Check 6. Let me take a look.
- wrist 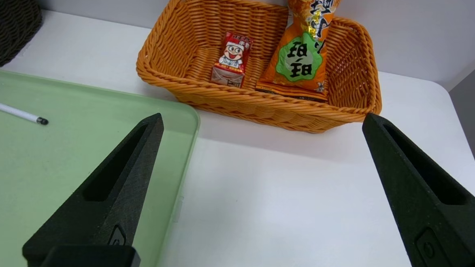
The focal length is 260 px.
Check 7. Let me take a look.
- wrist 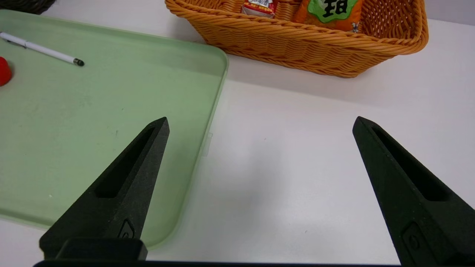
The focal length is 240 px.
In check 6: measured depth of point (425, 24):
39.5 centimetres
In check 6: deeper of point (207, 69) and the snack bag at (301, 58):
point (207, 69)
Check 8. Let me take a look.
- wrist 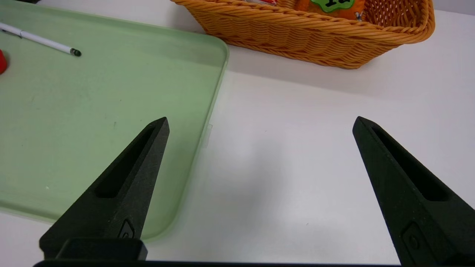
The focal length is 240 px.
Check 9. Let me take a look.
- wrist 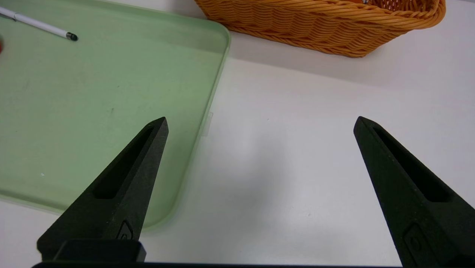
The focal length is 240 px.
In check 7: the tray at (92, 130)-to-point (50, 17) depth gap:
7.5 centimetres
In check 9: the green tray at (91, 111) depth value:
27.4 centimetres
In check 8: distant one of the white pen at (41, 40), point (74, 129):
the white pen at (41, 40)
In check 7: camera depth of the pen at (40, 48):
33.6 centimetres
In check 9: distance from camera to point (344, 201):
24.0 centimetres
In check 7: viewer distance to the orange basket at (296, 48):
29.1 centimetres
